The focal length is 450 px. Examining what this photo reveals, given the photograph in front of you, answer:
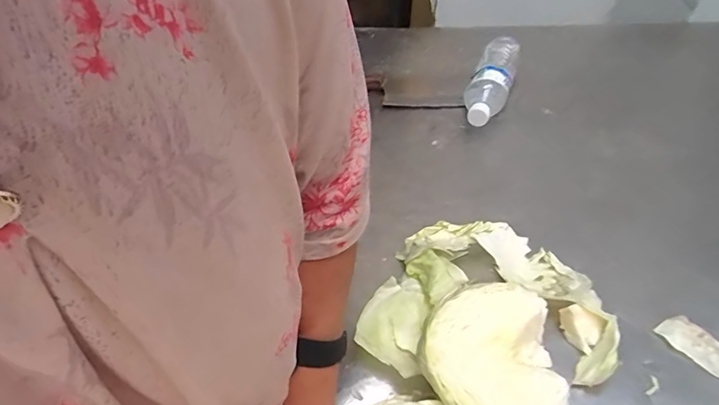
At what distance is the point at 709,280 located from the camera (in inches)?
20.37

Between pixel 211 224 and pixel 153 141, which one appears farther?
pixel 211 224

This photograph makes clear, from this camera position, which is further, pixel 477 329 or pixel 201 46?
pixel 477 329

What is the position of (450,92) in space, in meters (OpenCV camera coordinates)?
(0.156, -0.189, 0.792)

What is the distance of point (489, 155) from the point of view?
26.32 inches

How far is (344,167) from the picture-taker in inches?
12.70

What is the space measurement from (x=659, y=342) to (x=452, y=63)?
1.872 ft

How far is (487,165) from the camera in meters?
0.65

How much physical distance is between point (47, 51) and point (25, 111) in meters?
0.02

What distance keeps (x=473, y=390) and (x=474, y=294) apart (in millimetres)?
77

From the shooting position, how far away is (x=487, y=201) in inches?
23.82

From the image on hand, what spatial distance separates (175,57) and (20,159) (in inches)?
2.12

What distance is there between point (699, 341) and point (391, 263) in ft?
1.03

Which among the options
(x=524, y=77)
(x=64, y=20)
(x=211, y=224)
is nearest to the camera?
(x=64, y=20)

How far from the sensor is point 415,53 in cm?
90.4

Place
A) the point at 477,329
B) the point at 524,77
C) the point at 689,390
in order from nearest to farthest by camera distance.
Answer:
the point at 477,329
the point at 689,390
the point at 524,77

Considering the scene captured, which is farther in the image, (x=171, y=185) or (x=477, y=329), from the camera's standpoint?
(x=477, y=329)

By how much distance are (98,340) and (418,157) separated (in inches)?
22.93

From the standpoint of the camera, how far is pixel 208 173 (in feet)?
0.52

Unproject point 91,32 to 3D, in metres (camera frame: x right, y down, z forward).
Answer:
(-0.072, -0.045, 0.118)

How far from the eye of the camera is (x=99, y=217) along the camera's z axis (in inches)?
4.90

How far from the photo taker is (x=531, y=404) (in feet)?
1.25

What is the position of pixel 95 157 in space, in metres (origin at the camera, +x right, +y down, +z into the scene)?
(-0.073, -0.012, 0.121)
